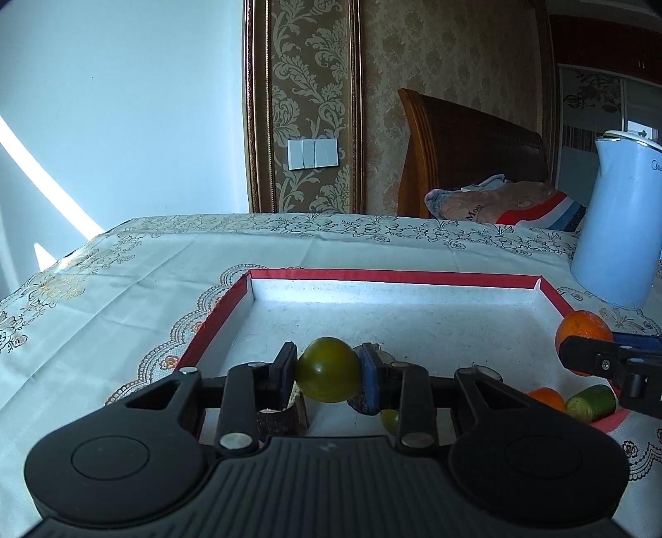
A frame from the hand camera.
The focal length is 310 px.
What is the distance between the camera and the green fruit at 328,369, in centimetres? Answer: Somewhere near 13 cm.
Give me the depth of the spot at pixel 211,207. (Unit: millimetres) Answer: I'd say 831 mm.
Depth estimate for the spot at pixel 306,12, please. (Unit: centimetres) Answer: Maybe 69 cm.
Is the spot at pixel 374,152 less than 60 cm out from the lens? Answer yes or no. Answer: No.
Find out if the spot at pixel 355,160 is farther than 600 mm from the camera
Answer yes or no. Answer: Yes.
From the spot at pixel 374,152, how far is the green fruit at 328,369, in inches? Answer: 43 in
